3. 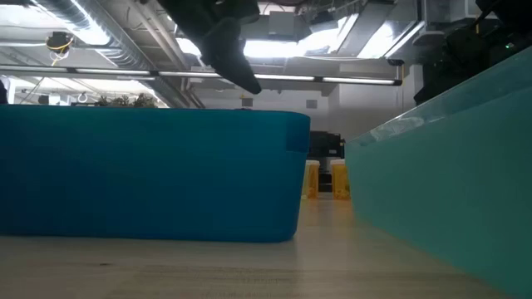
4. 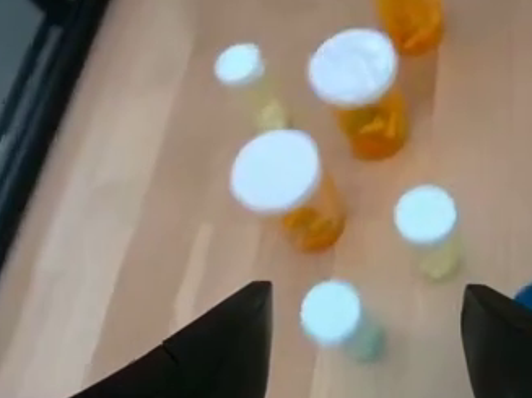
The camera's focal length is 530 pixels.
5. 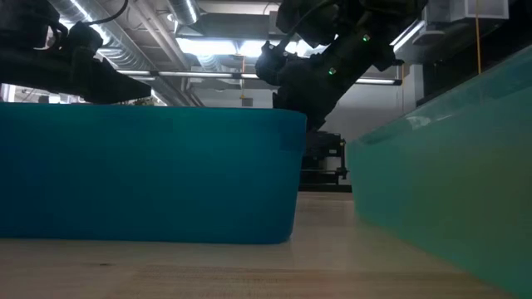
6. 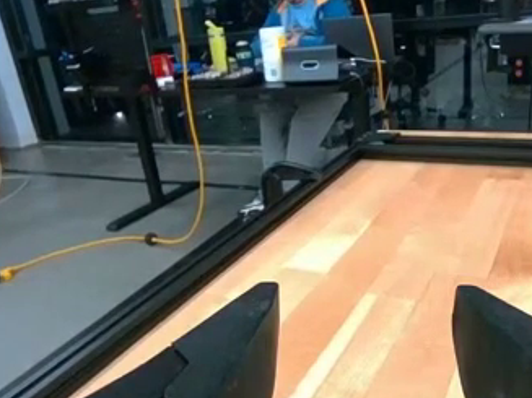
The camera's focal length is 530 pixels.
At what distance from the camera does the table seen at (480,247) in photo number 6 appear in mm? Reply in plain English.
The depth of the table seen at (480,247) in photo number 6 is 488 mm.

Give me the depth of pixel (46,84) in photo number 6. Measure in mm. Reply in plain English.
Pixel (46,84) in photo number 6 sits 4607 mm from the camera.

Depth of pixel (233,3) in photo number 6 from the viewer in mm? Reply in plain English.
From the lens, pixel (233,3) in photo number 6 is about 3092 mm away.

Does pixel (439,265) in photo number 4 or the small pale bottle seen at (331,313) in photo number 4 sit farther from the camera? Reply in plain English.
Of pixel (439,265) in photo number 4 and the small pale bottle seen at (331,313) in photo number 4, the one sitting further away is pixel (439,265) in photo number 4.

